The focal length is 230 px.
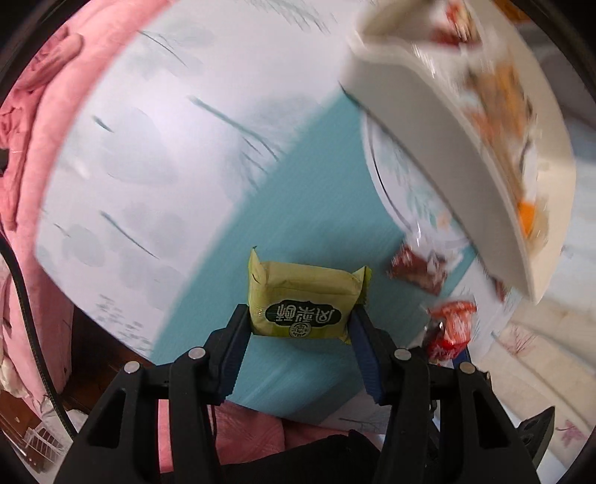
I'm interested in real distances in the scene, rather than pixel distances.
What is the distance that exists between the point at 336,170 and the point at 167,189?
0.13m

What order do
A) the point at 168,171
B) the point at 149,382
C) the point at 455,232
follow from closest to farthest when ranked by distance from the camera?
the point at 149,382 → the point at 168,171 → the point at 455,232

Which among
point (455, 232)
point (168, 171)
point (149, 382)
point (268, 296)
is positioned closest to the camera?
point (149, 382)

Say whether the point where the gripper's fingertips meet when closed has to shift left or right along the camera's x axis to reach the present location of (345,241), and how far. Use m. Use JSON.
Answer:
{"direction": "right", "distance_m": 0.039}

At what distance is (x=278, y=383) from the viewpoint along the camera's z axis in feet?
0.67

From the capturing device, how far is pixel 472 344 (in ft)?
0.82

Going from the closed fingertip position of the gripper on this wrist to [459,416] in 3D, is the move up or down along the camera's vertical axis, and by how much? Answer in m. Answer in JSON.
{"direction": "down", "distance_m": 0.017}

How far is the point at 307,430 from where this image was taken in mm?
234

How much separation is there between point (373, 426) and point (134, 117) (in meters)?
0.47

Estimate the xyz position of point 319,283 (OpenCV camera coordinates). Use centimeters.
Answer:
(1.0, 1.4, 10.1)

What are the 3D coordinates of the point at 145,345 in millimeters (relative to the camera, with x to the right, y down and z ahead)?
(-145, 90, 173)

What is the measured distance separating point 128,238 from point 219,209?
0.271 ft

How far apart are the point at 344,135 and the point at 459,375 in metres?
0.17

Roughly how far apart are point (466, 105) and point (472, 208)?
9.2 centimetres

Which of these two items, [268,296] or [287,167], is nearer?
[268,296]

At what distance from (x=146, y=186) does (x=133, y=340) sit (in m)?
0.15

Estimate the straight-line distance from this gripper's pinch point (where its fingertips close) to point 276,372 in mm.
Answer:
108

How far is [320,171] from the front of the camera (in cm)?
16.0

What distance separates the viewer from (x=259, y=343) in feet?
0.62

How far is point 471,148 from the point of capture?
88mm

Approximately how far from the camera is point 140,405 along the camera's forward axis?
48mm

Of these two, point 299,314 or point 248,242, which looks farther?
point 248,242

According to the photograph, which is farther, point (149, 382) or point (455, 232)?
point (455, 232)

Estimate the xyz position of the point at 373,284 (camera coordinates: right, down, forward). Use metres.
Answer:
(0.067, 0.027, 0.190)

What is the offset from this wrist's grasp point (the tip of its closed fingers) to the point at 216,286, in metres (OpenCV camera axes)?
(-0.062, -0.008, 0.039)

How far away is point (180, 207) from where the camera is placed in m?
0.15

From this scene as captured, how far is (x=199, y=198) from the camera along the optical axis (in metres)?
0.15
